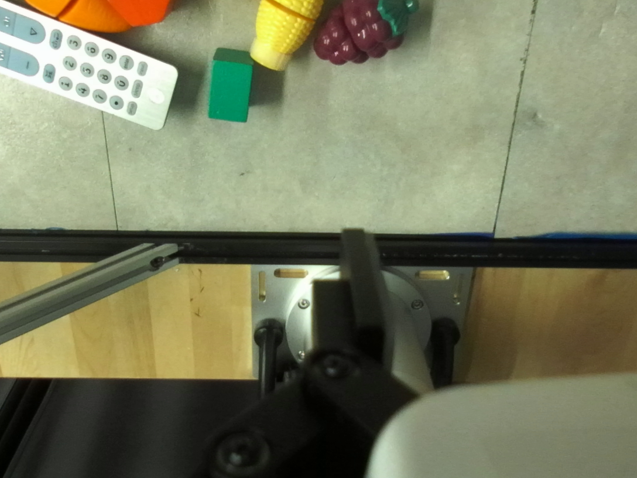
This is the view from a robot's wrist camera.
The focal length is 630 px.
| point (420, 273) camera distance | 53.2 cm |
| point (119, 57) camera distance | 41.2 cm |
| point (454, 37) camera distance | 44.1 cm |
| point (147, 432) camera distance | 107.4 cm |
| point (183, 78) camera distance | 44.5 cm |
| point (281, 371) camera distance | 55.5 cm |
